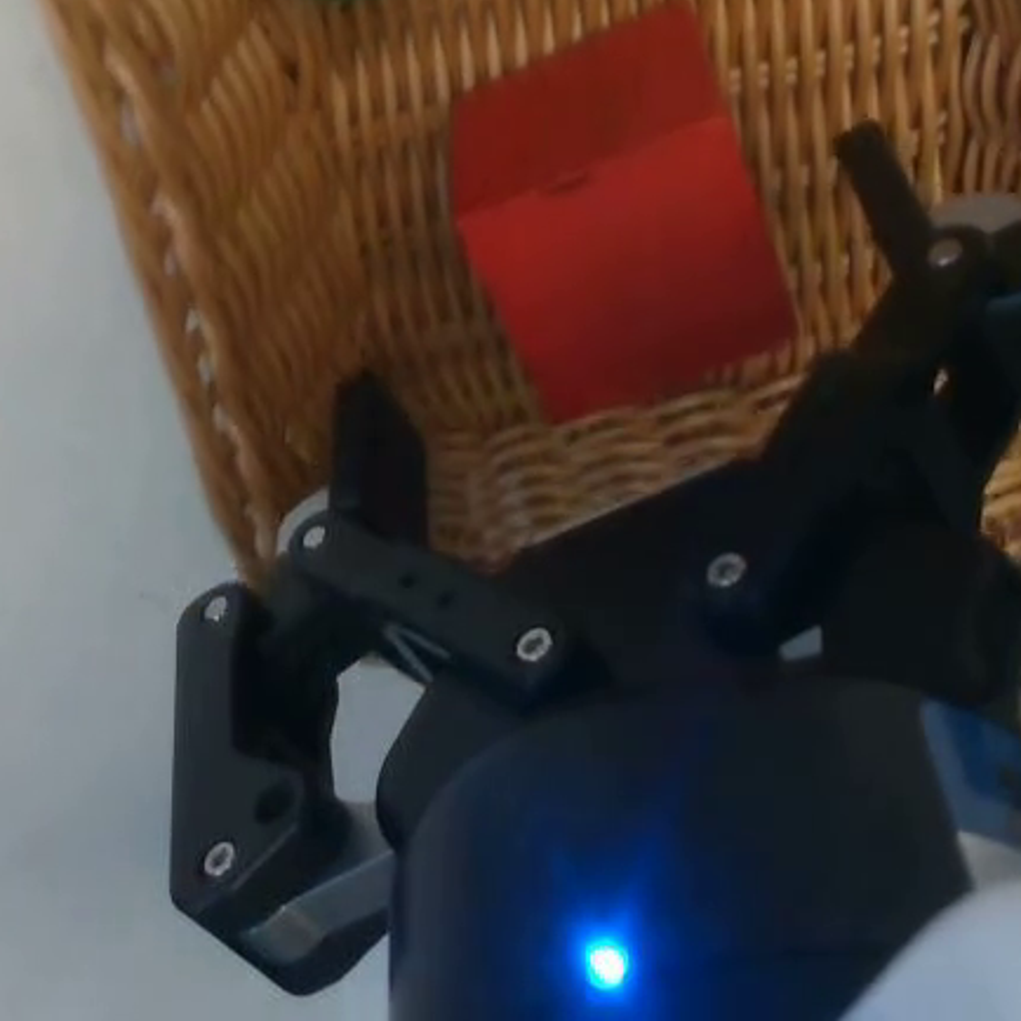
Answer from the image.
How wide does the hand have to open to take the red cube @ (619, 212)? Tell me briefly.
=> The span of the red cube @ (619, 212) from edge to edge is 50 millimeters.
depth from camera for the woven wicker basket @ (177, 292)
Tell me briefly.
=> The woven wicker basket @ (177, 292) is at a depth of 259 millimeters.
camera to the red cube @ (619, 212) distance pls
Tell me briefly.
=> Looking through the camera, the red cube @ (619, 212) is about 242 millimeters away.
